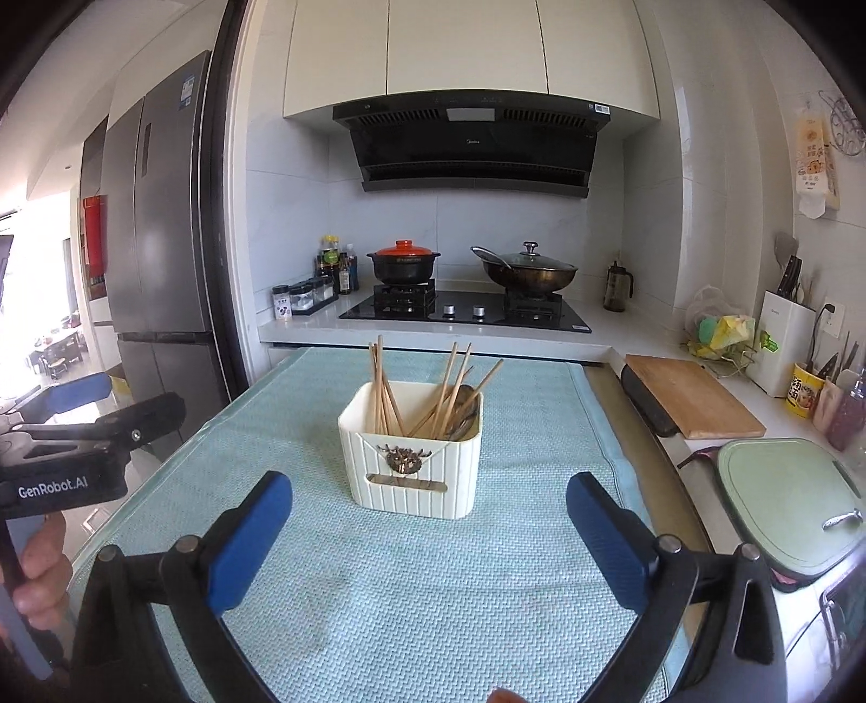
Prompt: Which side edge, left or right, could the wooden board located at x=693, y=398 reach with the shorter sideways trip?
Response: right

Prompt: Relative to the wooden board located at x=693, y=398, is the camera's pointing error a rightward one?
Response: no

